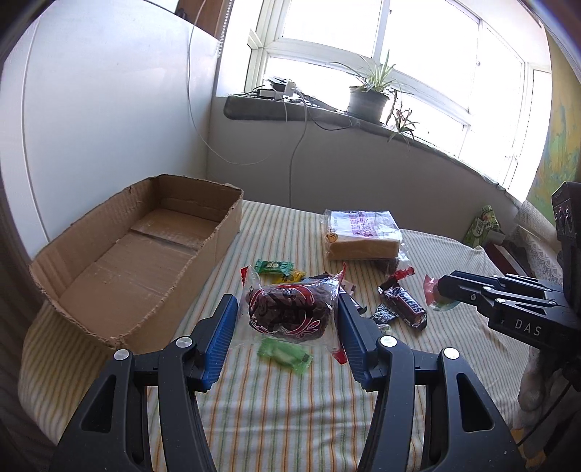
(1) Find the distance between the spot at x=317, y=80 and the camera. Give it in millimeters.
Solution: That's 1120 mm.
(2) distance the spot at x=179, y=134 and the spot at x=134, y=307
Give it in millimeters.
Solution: I get 448 mm.
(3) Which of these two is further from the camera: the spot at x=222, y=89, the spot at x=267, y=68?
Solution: I think the spot at x=267, y=68.
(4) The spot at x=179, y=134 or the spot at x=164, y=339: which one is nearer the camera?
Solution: That's the spot at x=164, y=339.
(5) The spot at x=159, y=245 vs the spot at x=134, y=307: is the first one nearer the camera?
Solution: No.
